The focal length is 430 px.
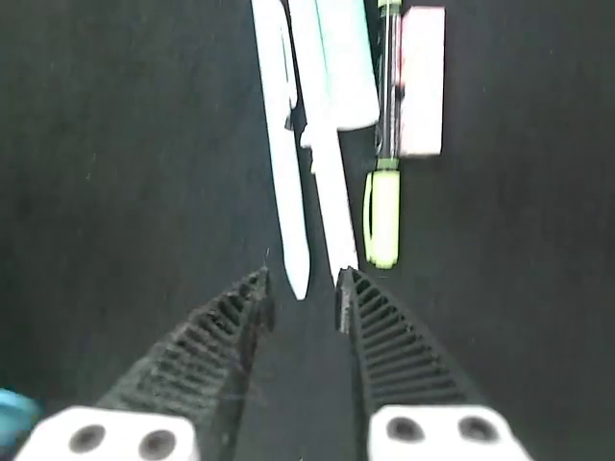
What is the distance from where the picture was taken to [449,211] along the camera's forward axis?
8.31 inches

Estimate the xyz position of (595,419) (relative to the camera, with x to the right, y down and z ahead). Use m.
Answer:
(0.149, 0.100, 0.230)

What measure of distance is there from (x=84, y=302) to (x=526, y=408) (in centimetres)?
22.4

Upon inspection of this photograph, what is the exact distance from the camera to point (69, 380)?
206mm

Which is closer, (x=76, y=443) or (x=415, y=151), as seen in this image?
(x=76, y=443)

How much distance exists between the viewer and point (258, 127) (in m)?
0.20

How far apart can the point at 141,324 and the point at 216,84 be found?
118 mm

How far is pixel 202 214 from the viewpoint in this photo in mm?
204

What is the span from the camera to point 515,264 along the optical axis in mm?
216

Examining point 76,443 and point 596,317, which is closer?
point 76,443

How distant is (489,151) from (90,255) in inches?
7.70

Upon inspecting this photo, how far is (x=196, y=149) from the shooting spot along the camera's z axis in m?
0.20

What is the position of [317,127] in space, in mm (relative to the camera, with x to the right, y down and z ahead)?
(1, -48, 201)

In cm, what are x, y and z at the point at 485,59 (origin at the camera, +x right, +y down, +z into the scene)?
(8.1, -8.2, 20.7)

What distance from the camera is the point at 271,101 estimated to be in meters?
0.20

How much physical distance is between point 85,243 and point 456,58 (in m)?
0.20

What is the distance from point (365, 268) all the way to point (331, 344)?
4.1 centimetres

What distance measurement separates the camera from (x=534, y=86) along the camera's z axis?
21.0cm

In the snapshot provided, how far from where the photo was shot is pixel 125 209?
0.20 m

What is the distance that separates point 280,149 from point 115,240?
0.09 meters
